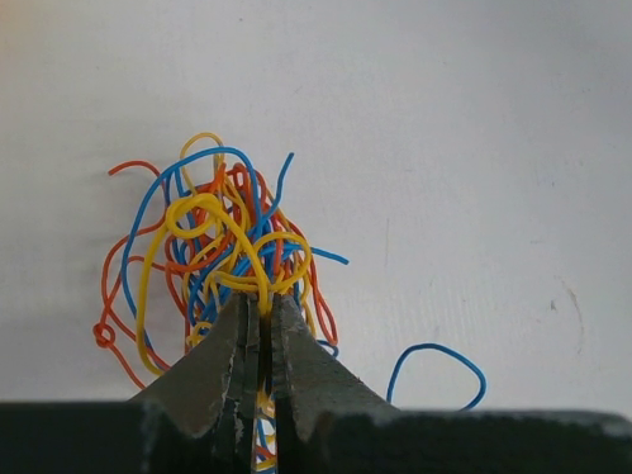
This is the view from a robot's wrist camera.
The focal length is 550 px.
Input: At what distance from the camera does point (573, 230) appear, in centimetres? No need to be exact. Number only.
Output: 31
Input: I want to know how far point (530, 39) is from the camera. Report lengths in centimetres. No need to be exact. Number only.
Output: 32
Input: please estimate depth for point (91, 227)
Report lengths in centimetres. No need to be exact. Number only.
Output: 22
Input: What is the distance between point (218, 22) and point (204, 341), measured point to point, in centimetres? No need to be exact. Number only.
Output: 19
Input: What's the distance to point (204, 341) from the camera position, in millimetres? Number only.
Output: 104
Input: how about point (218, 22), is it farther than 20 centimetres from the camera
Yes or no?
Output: Yes
